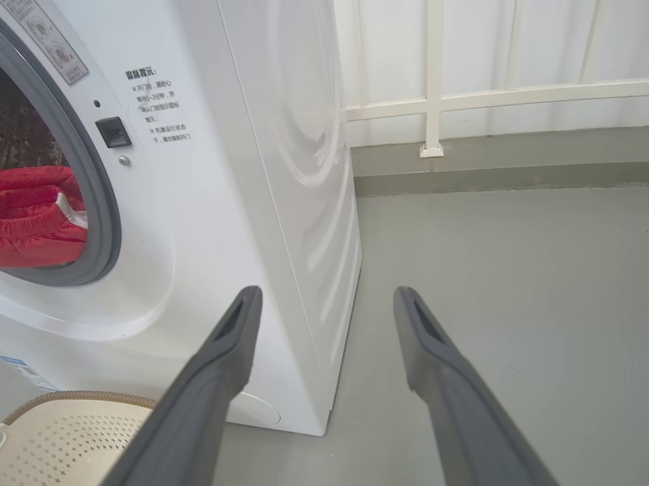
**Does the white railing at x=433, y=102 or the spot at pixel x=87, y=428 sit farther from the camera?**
the white railing at x=433, y=102

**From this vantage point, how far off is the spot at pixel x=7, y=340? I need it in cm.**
approx. 47.4 centimetres

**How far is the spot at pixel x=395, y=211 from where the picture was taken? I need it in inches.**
approx. 35.8 inches

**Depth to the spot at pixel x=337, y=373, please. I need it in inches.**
approx. 20.5 inches

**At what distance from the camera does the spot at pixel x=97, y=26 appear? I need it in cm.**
approx. 17.8 centimetres

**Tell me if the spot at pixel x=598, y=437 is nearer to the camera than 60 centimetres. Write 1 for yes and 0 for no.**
1

